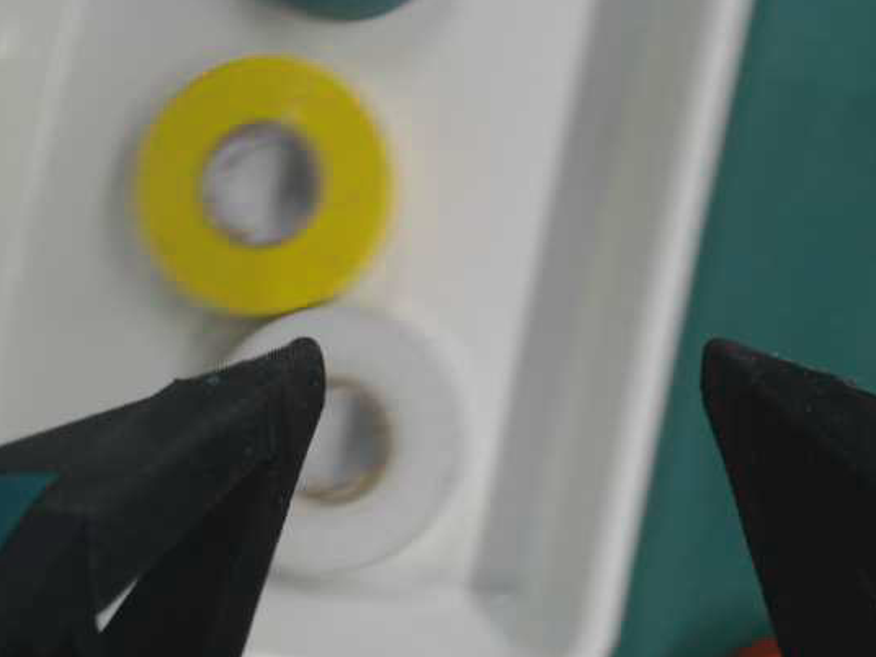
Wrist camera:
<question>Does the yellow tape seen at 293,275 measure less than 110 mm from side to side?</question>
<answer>Yep</answer>
